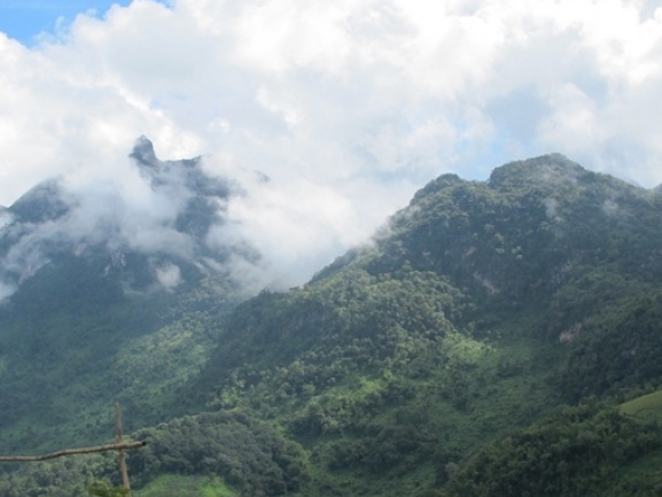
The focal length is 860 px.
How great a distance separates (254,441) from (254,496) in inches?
318

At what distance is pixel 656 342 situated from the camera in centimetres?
5538

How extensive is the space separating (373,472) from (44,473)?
20293mm

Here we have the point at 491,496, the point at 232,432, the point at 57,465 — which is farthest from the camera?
the point at 232,432

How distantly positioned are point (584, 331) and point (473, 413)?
1033 cm

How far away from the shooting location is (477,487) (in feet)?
129

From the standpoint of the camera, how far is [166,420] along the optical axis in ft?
226

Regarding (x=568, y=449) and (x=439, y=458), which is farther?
(x=439, y=458)

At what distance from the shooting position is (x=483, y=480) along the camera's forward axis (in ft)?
131

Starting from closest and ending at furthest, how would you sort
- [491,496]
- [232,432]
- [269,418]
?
[491,496] < [232,432] < [269,418]

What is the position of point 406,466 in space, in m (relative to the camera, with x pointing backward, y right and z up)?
(-52.75, 4.59, -13.37)

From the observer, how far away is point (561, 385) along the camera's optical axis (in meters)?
57.1

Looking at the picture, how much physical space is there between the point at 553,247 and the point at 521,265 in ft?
10.6

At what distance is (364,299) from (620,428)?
39269 mm

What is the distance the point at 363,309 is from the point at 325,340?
436 cm

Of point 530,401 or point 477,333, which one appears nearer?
point 530,401

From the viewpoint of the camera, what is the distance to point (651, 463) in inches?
1482

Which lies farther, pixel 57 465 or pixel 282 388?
pixel 282 388

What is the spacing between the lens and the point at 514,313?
76.1m

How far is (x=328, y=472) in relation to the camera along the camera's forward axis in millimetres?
55371

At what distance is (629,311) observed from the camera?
59219 millimetres

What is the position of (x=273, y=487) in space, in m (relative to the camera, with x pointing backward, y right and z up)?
(-52.48, -3.55, -14.78)

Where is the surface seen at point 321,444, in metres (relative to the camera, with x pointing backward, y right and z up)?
(-59.88, -0.67, -13.77)
